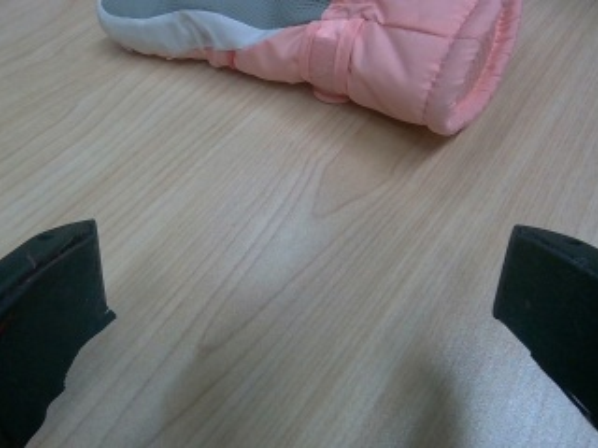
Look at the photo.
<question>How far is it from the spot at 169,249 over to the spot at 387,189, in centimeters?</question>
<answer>Just about 8.1 centimeters.</answer>
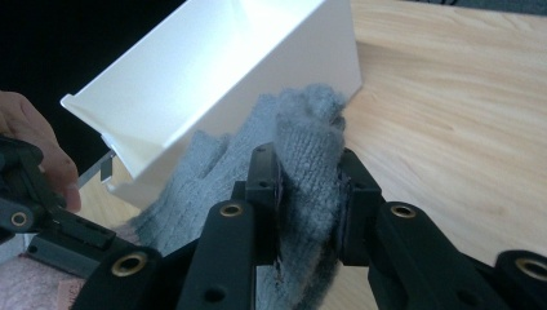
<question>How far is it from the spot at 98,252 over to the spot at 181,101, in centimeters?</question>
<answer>Just about 35.6 centimeters.</answer>
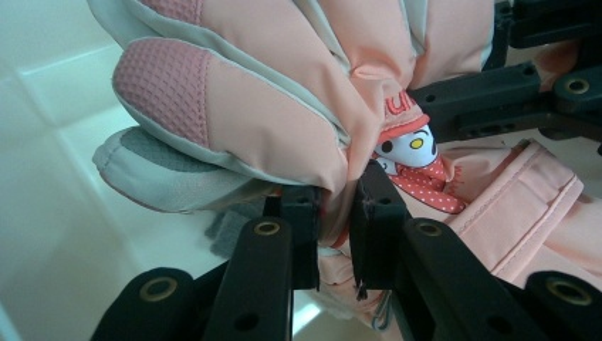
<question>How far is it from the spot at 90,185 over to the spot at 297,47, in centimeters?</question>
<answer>Just about 17.6 centimeters.</answer>
